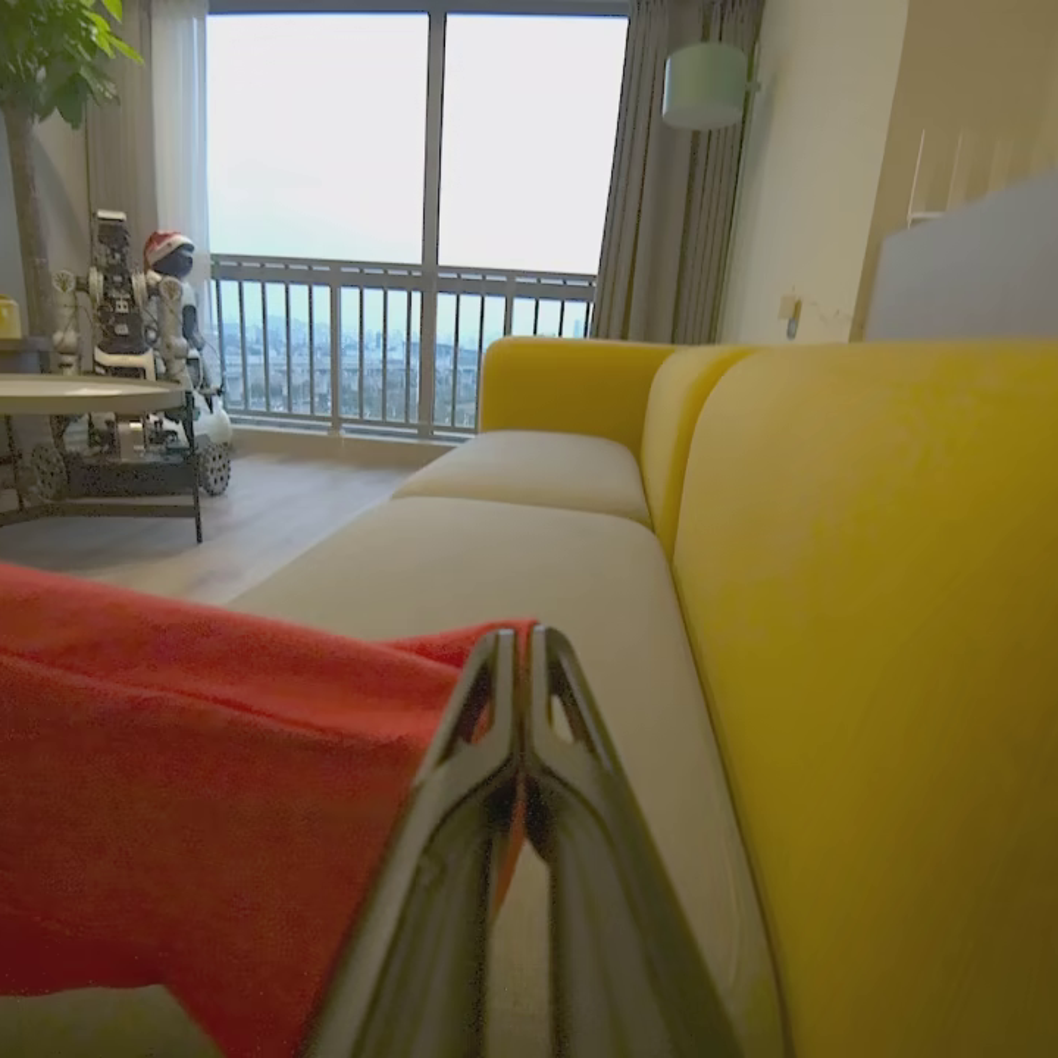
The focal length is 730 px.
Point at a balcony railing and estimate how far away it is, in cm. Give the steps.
Location: (329, 362)
Endpoints: (394, 431), (404, 265)
Apparent span = sqrt((404 - 394)^2 + (431 - 265)^2) = 166 px
True span: about 82.3 cm
Depth = focal length * true span / apparent span = 730 * 82.3 / 166 = 361.9 cm
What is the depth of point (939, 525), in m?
0.394
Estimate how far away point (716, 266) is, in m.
3.195
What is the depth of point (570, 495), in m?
1.503
